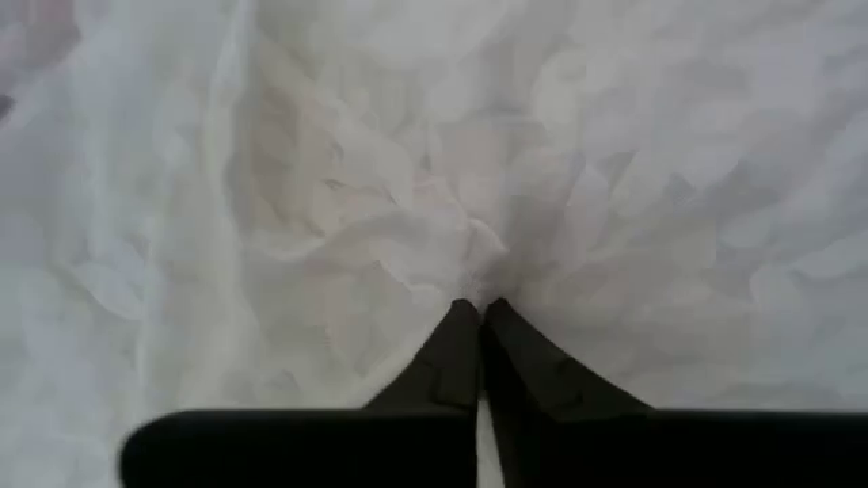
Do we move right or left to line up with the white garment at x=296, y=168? left
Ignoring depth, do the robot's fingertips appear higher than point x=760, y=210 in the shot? no
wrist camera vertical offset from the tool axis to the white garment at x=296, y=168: up by 3.1 cm
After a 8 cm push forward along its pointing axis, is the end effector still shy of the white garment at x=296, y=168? no
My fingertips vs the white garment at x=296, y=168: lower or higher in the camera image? lower
